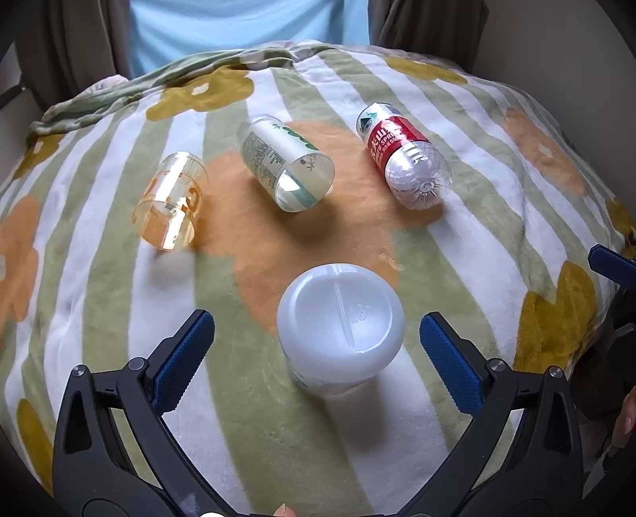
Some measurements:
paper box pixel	Paper box not found.
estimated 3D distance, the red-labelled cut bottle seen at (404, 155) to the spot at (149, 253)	23.6 cm.
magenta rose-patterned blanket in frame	False.
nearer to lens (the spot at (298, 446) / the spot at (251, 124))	The spot at (298, 446).
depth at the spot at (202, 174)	19.6 cm.
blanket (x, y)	(496, 179)
